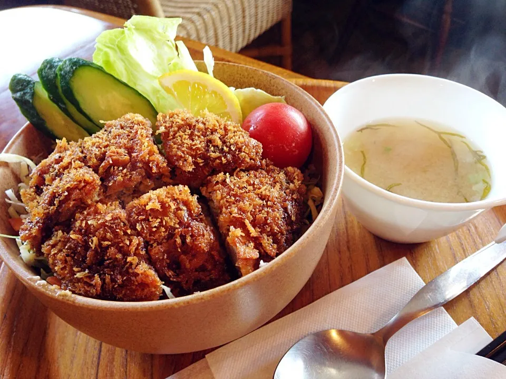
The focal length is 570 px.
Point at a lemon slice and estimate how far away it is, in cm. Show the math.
Location: (201, 93)
Opposite edges: (161, 76), (241, 113)
Size in pixels = sqrt((241 - 161)^2 + (113 - 76)^2) = 88 px
True size ≈ 4.6 cm
Depth = focal length * true size / size in pixels = 570 * 4.6 / 88 = 29.8 cm
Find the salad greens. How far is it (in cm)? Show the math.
Location: (158, 60)
Opposite edges: (98, 38), (283, 101)
Size in pixels = sqrt((283 - 98)^2 + (101 - 38)^2) = 195 px
True size ≈ 10.9 cm
Depth = focal length * true size / size in pixels = 570 * 10.9 / 195 = 31.9 cm
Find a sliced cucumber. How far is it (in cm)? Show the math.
Location: (100, 92)
Opposite edges: (57, 71), (155, 119)
Size in pixels = sqrt((155 - 57)^2 + (119 - 71)^2) = 109 px
True size ≈ 5.5 cm
Depth = focal length * true size / size in pixels = 570 * 5.5 / 109 = 28.8 cm
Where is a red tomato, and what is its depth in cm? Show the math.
Location: (281, 133)
Opposite edges: (254, 109), (307, 158)
Size in pixels = sqrt((307 - 254)^2 + (158 - 109)^2) = 72 px
True size ≈ 3.5 cm
Depth = focal length * true size / size in pixels = 570 * 3.5 / 72 = 27.7 cm
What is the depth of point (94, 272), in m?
0.228
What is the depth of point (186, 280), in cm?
23.6
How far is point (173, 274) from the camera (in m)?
0.235
